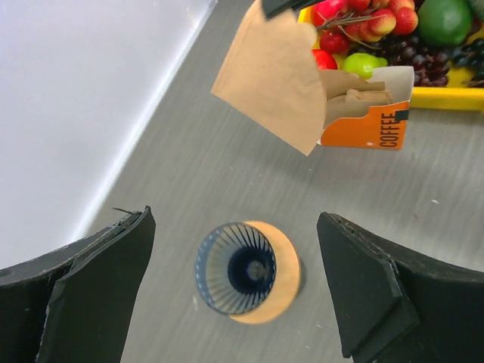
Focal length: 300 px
Q1. left or right for the yellow tray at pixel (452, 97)
A1. right

Q2. what's the forward distance to the yellow tray from the fingertips along the gripper's pointing direction
Answer in centimeters. Just the number.
A2. 27.4

